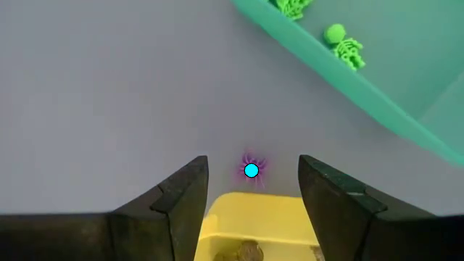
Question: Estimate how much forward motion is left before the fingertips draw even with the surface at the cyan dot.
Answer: The surface at the cyan dot is 2.8 inches ahead.

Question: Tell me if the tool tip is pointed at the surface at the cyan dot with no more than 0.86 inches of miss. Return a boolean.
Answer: False

